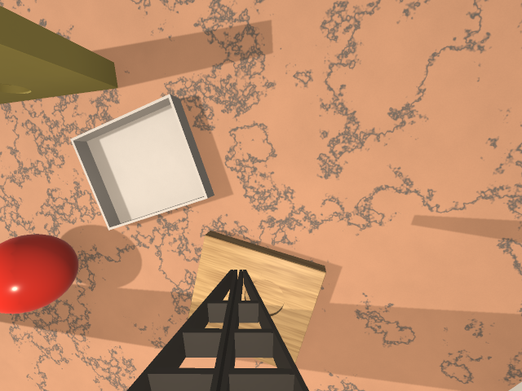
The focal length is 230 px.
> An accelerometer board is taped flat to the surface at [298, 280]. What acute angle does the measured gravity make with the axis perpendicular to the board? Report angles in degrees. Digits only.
0
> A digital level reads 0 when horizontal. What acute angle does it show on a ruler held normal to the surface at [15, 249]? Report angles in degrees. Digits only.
26
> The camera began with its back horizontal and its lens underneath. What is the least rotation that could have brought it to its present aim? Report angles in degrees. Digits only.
14
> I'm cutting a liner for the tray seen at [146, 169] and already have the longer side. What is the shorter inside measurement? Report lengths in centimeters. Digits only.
8
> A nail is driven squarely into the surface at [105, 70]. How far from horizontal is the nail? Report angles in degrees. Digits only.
0
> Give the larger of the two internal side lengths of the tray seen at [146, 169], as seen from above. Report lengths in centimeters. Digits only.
10
